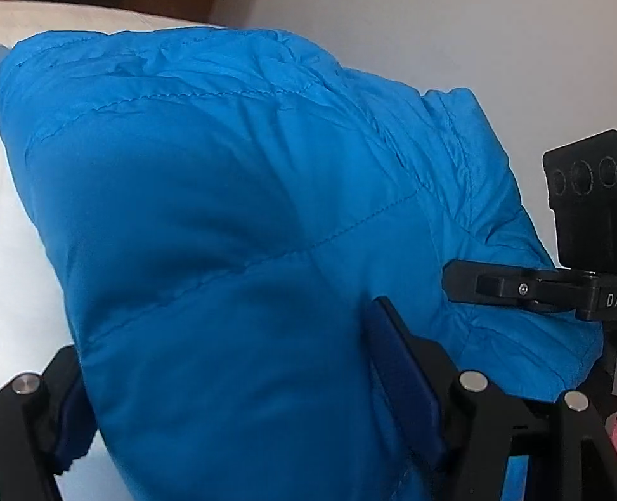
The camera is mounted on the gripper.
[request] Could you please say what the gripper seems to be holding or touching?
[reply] Blue quilted fabric, like a puffer jacket
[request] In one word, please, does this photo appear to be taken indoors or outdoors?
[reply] Indoors
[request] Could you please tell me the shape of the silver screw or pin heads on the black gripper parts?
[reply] Round, like small discs
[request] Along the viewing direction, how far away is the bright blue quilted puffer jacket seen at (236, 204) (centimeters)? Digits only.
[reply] 10.7
